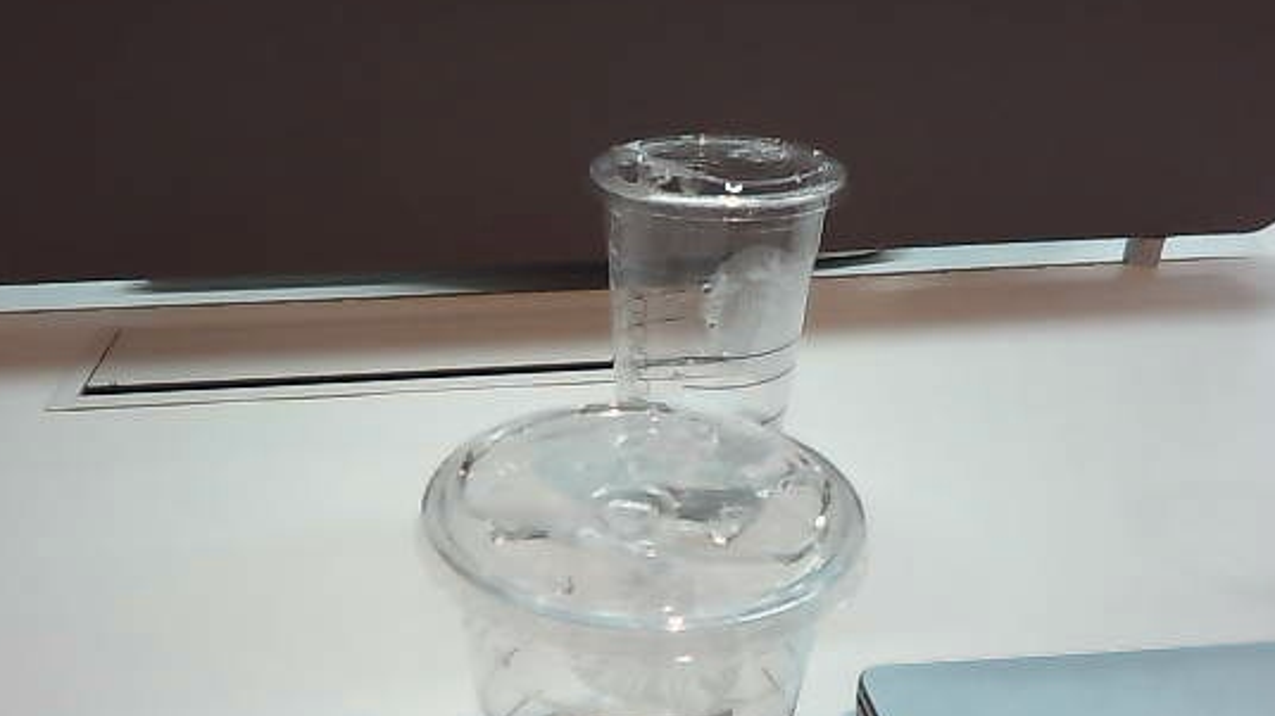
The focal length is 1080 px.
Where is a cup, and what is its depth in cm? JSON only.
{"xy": [714, 217], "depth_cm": 37.6}
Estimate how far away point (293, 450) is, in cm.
52.4
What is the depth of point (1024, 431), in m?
0.54
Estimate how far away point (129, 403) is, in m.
0.57
